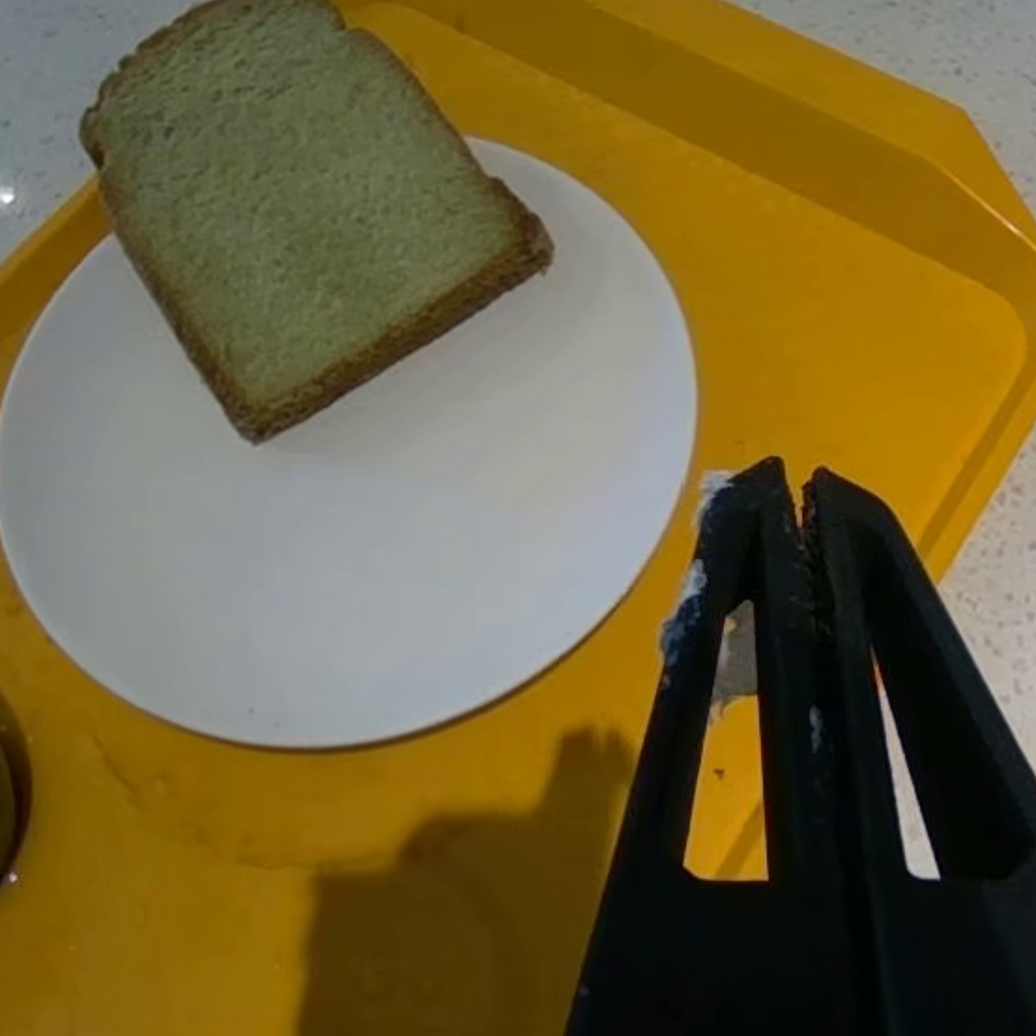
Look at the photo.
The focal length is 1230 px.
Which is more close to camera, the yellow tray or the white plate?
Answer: white plate
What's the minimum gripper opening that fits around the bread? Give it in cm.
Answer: 10.1
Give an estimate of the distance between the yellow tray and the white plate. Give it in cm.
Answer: 18.3
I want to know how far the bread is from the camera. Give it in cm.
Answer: 35.9
